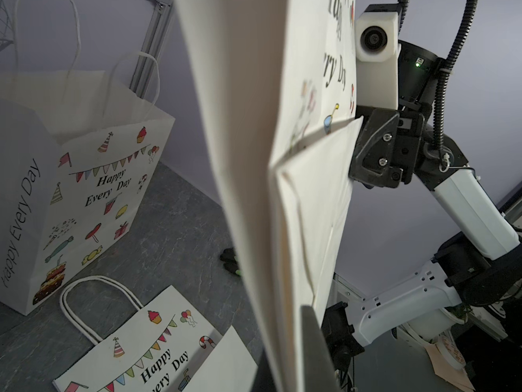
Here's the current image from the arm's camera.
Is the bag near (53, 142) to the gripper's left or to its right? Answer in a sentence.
Relative to my fingers, the bag near (53, 142) is on my left.

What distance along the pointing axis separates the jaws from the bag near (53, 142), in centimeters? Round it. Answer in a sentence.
The approach-axis offset between the TCP and the bag near (53, 142) is 21 centimeters.

